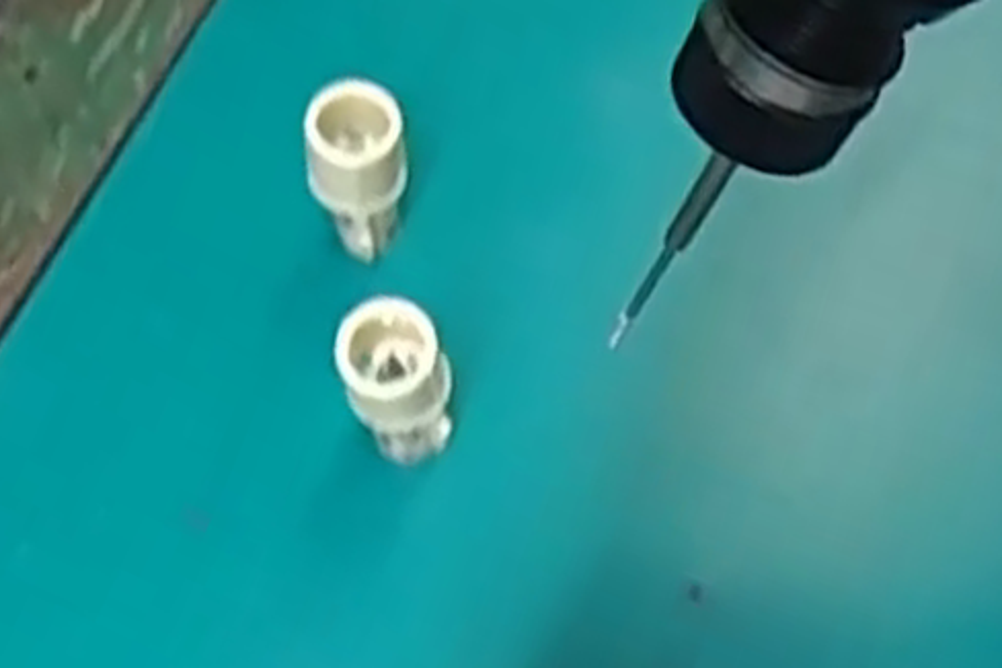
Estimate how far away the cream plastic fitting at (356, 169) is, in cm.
32.4
